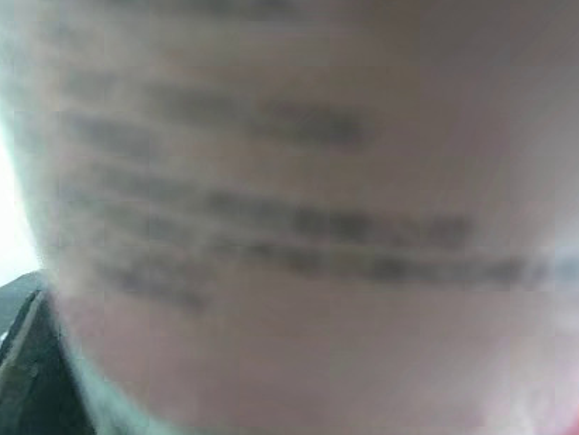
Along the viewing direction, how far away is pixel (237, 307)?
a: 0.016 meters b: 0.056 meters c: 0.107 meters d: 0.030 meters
b
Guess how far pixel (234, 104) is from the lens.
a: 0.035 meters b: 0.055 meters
b
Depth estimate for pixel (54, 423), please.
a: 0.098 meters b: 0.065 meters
b
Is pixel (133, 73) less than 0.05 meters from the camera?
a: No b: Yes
a
